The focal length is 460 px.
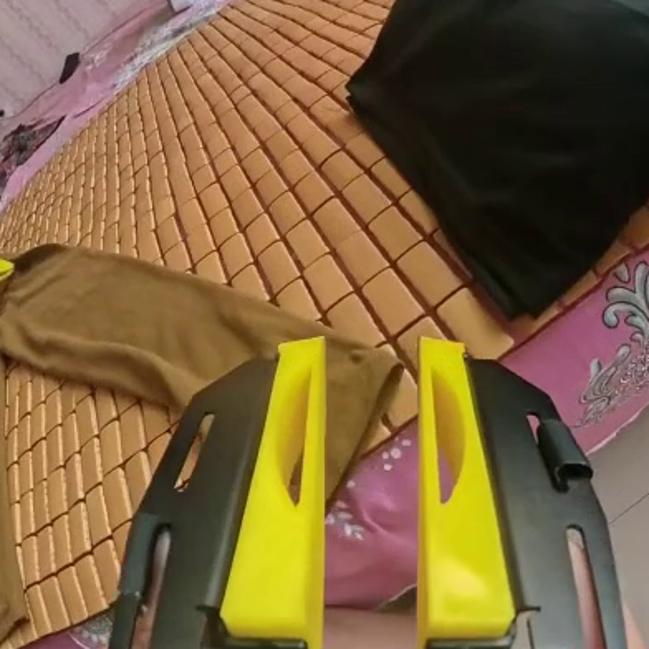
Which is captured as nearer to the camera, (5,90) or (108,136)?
(108,136)

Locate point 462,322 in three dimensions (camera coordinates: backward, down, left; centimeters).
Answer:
(-25.4, -0.2, -7.8)

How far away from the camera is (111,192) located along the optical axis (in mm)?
610

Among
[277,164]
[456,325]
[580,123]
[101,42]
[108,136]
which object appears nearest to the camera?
[580,123]

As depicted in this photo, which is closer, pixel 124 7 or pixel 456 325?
pixel 456 325

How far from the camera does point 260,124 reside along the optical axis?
47.5cm

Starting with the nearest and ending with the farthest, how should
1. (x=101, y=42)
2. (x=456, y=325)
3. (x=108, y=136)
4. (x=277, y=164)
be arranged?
(x=456, y=325), (x=277, y=164), (x=108, y=136), (x=101, y=42)

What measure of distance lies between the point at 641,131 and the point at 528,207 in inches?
2.78

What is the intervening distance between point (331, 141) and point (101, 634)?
1.512 feet

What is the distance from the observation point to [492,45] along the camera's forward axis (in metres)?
0.23

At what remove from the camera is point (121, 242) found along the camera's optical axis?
502 millimetres

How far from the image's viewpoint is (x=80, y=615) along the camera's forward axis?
0.984 ft

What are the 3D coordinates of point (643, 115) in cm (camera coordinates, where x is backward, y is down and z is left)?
(-16.5, -9.5, -14.0)

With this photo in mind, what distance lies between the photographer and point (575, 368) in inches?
9.82

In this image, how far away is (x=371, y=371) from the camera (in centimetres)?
26.5

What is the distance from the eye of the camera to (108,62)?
116.8 centimetres

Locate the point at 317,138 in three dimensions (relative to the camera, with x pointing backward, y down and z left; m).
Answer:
(-0.406, -0.170, 0.009)

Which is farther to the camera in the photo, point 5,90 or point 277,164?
point 5,90

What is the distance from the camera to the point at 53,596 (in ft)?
1.04

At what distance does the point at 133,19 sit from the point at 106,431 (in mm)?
1632

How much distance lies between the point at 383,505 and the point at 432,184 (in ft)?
0.68

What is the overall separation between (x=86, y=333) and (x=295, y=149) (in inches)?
11.03

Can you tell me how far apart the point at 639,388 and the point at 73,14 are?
240.1 cm
